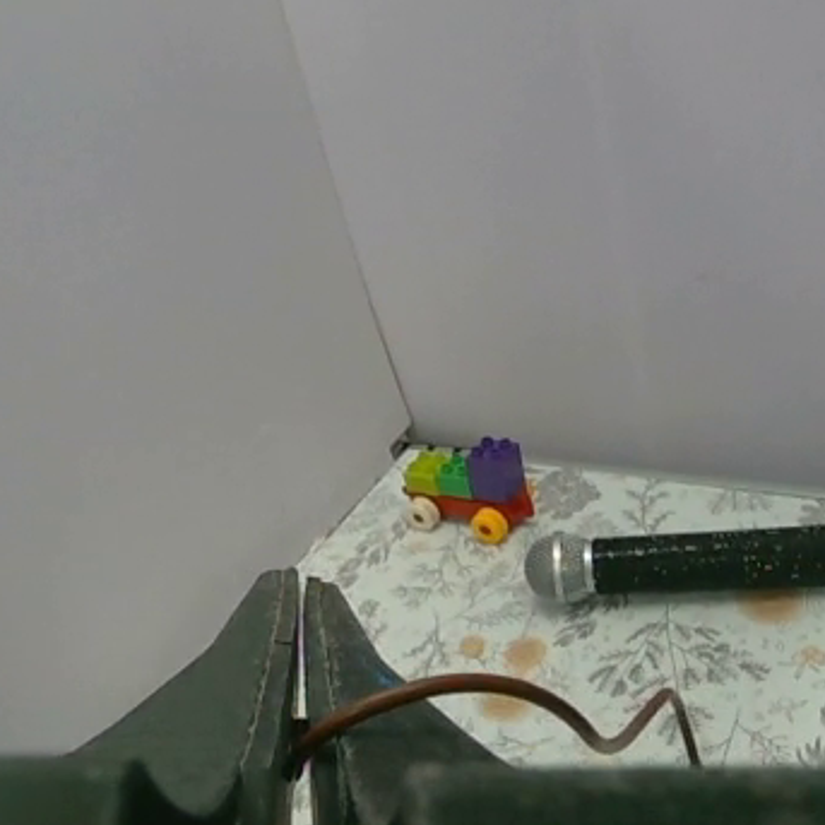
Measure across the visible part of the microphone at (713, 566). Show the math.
Real size ≈ 3.8 cm
Endpoints: (712, 533), (714, 591)
Apparent size = √((714 − 712)² + (591 − 533)²) = 58 px
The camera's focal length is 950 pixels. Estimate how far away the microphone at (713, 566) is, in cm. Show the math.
Depth = focal length × real size ÷ apparent size = 950 × 3.8 ÷ 58 = 62.2 cm
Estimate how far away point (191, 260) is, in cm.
71.0
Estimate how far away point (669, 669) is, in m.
0.59
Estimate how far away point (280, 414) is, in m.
0.80
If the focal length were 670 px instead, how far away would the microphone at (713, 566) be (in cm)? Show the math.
Depth = focal length × real size ÷ apparent size = 670 × 3.8 ÷ 58 = 43.9 cm
